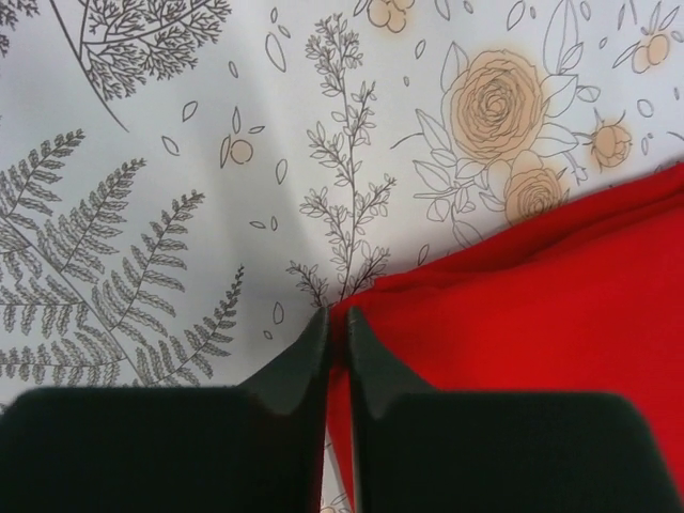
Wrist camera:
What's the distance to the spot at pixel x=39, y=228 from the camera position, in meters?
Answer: I'd estimate 0.127 m.
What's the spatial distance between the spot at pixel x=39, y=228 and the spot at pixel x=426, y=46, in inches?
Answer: Looks like 5.4 in.
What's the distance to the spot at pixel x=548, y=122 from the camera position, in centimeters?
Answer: Close to 15.9 cm.
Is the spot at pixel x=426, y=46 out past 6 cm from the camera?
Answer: Yep
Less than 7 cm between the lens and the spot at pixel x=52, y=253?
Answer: Nope
